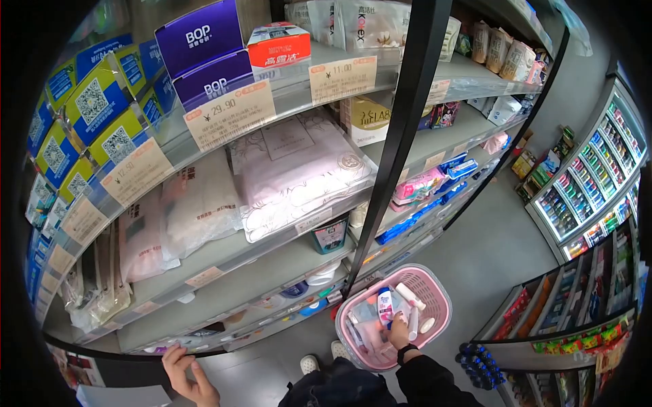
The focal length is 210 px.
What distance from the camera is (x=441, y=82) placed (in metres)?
0.171

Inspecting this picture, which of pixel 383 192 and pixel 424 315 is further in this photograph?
pixel 424 315

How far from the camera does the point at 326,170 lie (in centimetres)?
25.4

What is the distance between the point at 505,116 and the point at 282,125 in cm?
55.9

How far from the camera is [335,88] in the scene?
130mm

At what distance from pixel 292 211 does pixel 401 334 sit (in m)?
0.576

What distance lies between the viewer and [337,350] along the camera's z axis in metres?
1.094

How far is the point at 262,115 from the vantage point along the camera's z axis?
0.389ft

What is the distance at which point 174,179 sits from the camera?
24.6cm

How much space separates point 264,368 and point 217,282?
3.778 feet

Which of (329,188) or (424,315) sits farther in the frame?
(424,315)

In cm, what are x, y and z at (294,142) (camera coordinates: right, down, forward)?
(-6.2, -10.3, 28.7)

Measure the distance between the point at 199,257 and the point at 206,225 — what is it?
0.163ft

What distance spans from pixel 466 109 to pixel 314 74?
0.544 metres

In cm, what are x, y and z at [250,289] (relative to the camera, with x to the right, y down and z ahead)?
(-21.0, 18.5, 45.3)

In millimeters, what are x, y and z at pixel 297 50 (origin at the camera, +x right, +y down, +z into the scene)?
(-28, -117, 115)

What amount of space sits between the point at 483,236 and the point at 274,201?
160.3cm

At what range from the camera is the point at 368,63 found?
0.404 ft

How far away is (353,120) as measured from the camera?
0.291m

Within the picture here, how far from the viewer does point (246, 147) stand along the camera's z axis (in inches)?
11.66
